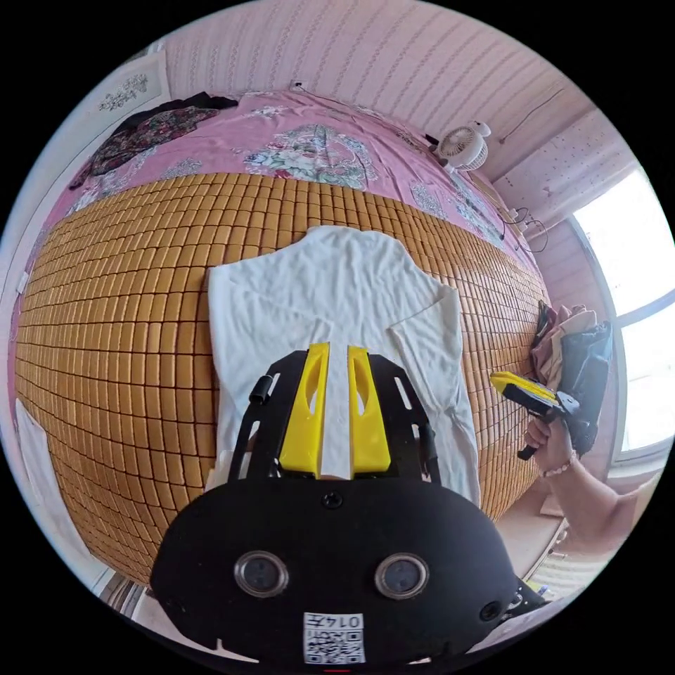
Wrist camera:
Checking the point at <343, 166> against the point at <392, 454>, the farther from the camera turns out to be the point at <343, 166>.
From the look of it, the point at <271, 208> is 11.6 in from the camera.
Measured point to point, the point at <186, 224> and the point at <377, 261> are 13.4 in apart.
Measured point to point, the point at <343, 166> and the point at <271, 208> are 10.8 in apart.
The z-distance from the camera to the point at <186, 224> is 9.2 in.
Of the point at <308, 294> and the point at <416, 305>, the one with the larger depth is the point at <416, 305>.
